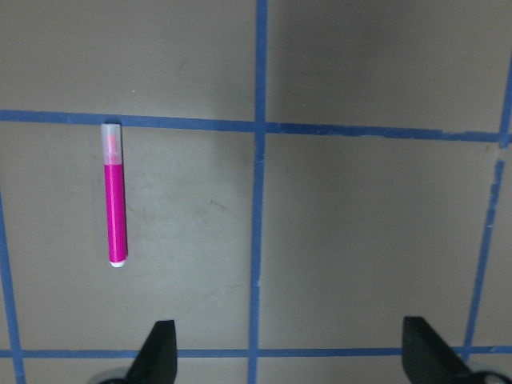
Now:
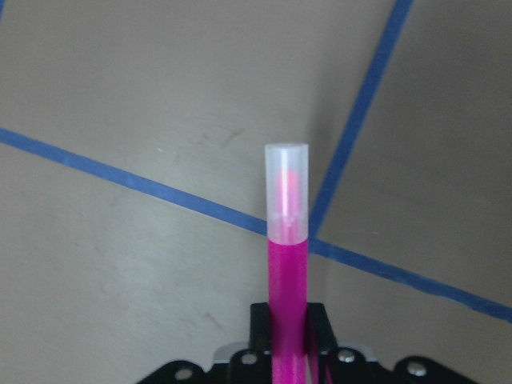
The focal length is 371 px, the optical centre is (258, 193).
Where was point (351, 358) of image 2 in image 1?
on the gripper
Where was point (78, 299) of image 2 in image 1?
[142, 233]
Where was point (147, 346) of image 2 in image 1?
[206, 249]
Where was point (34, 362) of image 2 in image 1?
[123, 296]
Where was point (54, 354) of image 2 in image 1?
[137, 283]
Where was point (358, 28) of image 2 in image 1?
out of view
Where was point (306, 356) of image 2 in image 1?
on the gripper
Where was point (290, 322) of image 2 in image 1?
on the gripper
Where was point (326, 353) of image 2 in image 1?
on the gripper
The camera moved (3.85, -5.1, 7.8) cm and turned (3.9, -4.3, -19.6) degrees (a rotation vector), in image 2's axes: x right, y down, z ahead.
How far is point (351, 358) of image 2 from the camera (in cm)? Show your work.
Same point in image 1: it moves with the camera, so can't triangulate
Depth ~ 11.3 cm
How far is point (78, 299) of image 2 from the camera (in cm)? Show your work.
Same point in image 1: (142, 233)
Lens distortion: small
Without the rotation = (142, 233) rotated by (-3.9, 4.3, 19.6) degrees = (160, 221)
Parallax in x = 160 - 78 = 82 px
Pixels from centre = 160 - 258 = -98 px
Depth = (focal length * move right - pixels from centre * move ahead) / parallax = (371 * 3.85 - (-98) * 7.8) / 82 = (1428.35 - (-764.4)) / 82 = 2192.75 / 82 = 26.7 cm
